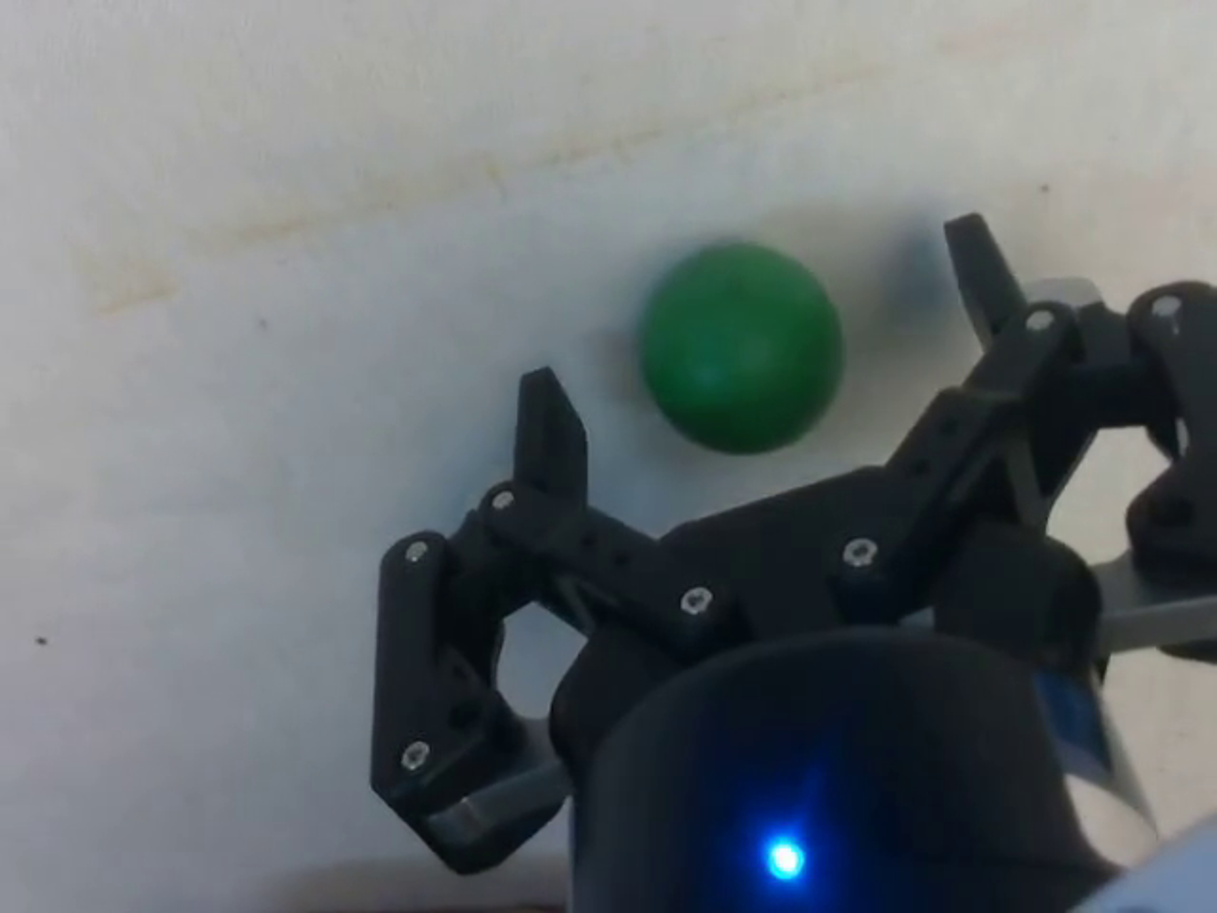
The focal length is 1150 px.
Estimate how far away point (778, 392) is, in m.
0.219
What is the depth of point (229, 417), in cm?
27.1
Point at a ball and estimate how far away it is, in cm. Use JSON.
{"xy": [740, 347], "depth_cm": 21.7}
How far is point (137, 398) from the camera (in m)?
0.268
